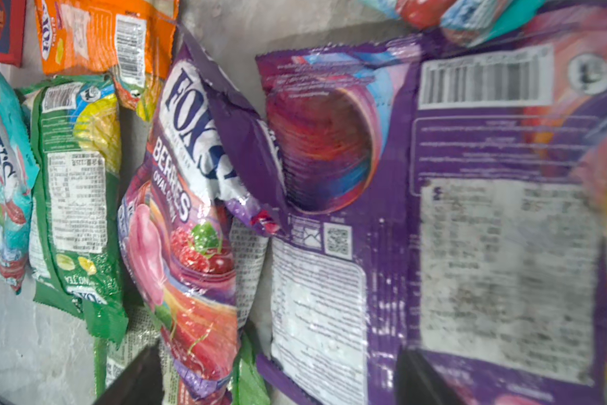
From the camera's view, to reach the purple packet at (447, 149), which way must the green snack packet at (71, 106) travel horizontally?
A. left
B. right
B. right
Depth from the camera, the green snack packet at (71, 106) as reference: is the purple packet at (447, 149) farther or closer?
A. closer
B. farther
A. closer
